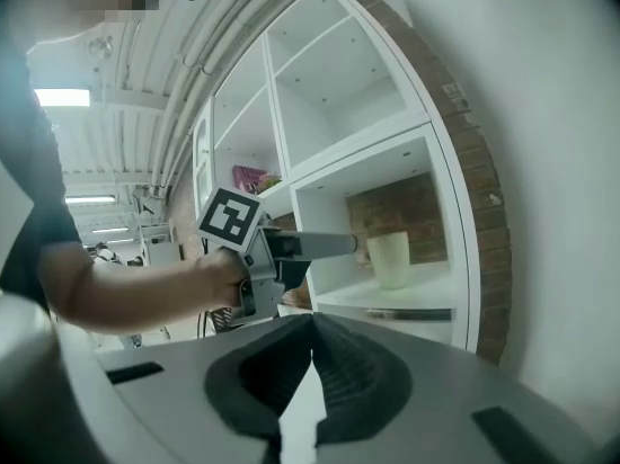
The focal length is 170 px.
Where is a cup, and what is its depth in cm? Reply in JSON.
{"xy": [389, 258], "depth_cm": 27.8}
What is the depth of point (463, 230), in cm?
17.9
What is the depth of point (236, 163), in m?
0.689
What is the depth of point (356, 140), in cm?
25.5
